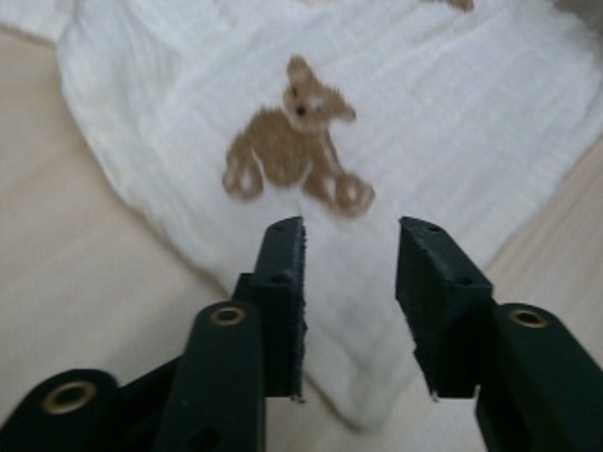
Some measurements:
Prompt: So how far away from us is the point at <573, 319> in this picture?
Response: ~6.4 inches

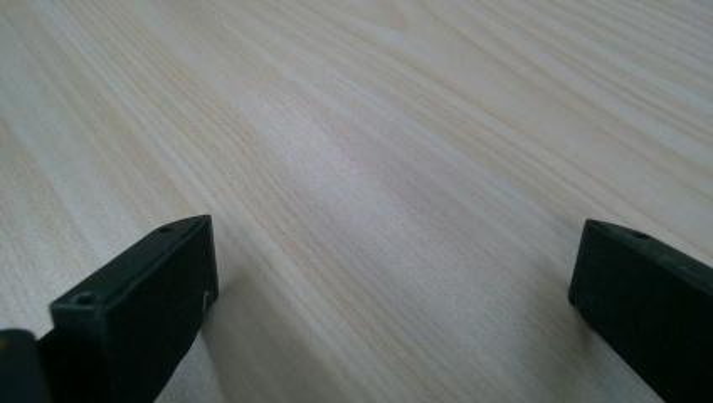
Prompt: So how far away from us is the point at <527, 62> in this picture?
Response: ~5.3 inches

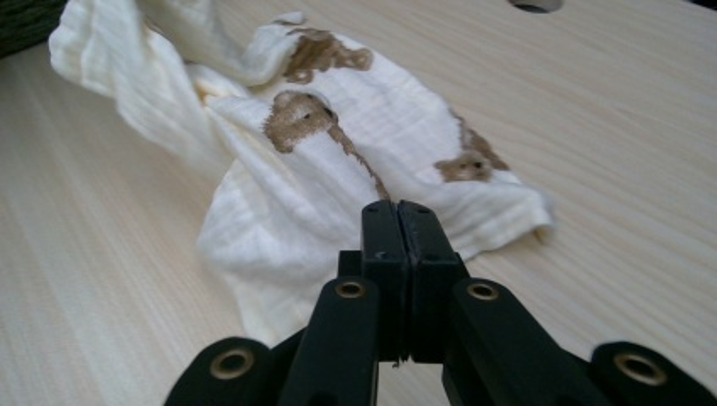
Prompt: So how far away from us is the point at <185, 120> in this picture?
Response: ~7.0 inches

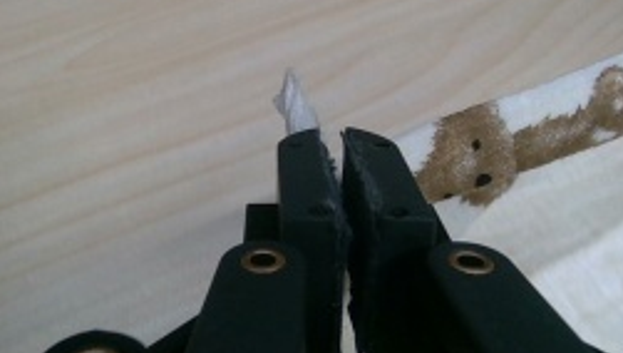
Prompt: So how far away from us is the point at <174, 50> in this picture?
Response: ~8.3 inches

